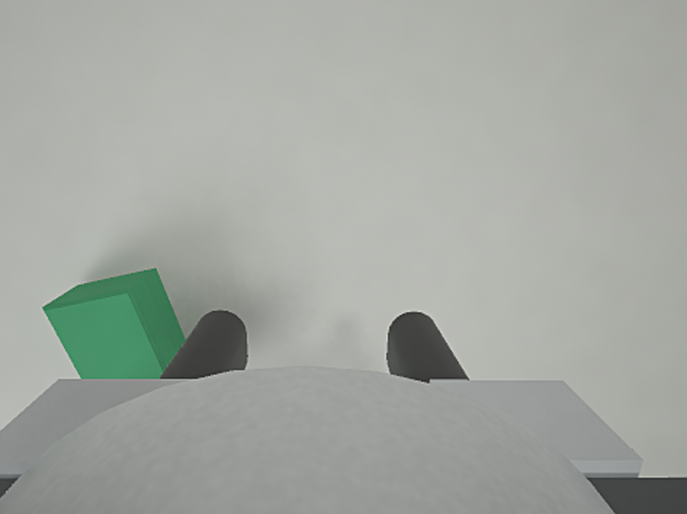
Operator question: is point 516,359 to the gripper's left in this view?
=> No
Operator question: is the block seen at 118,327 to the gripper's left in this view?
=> Yes
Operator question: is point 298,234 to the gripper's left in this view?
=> Yes
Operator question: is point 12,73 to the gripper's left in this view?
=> Yes
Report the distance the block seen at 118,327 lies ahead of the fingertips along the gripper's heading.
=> The block seen at 118,327 is 2.3 in ahead.
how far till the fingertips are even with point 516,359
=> Approx. 3.3 in.
